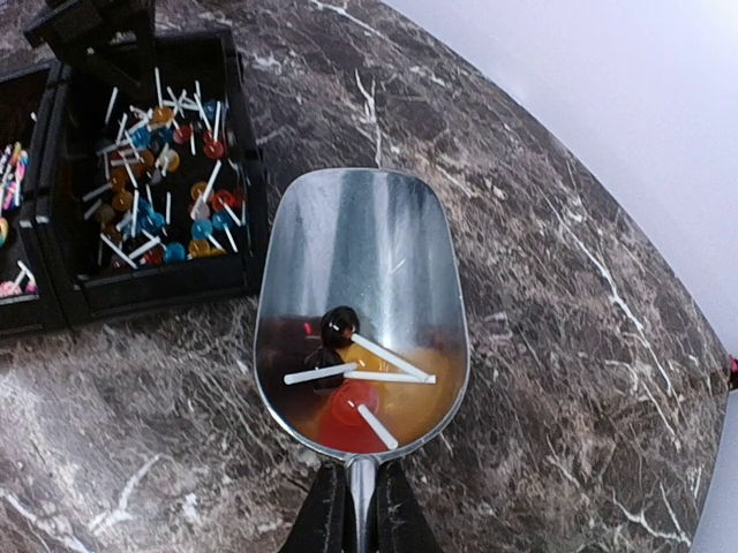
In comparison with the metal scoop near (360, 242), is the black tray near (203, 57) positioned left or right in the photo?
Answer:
left
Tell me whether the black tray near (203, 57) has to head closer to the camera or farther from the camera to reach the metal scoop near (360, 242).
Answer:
closer
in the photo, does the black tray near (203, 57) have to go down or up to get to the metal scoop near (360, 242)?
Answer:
down
